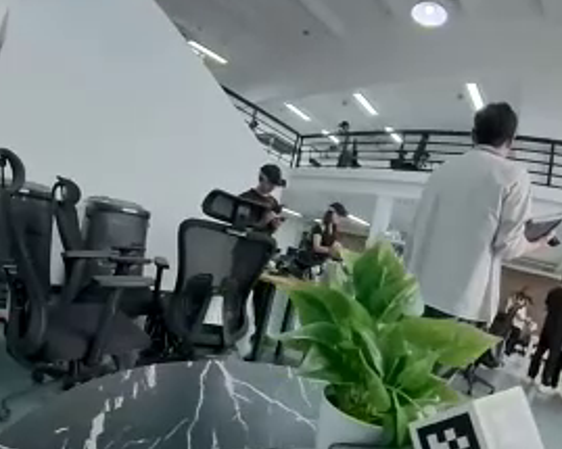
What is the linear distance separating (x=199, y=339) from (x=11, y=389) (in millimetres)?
1033

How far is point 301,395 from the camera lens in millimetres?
508

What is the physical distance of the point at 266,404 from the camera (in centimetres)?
44.8

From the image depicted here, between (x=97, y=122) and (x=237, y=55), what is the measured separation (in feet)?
20.29

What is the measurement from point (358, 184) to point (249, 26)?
455.3cm

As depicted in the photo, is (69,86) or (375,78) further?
(375,78)

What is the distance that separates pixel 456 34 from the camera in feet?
17.60

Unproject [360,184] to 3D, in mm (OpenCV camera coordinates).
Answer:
(1586, -824, 6407)

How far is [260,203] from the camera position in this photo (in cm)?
158.4

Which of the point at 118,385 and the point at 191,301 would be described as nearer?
the point at 118,385

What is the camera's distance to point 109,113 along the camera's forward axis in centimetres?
307.2

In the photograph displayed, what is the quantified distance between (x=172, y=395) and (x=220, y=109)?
4274 mm

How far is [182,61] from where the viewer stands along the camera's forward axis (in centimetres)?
372.0

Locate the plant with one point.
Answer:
[383,337]

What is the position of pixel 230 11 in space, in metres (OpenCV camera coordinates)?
(-1.077, -4.921, 6.857)

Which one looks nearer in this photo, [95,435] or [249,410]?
[95,435]

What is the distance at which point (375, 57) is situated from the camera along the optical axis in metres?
6.60

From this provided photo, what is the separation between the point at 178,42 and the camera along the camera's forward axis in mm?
3651
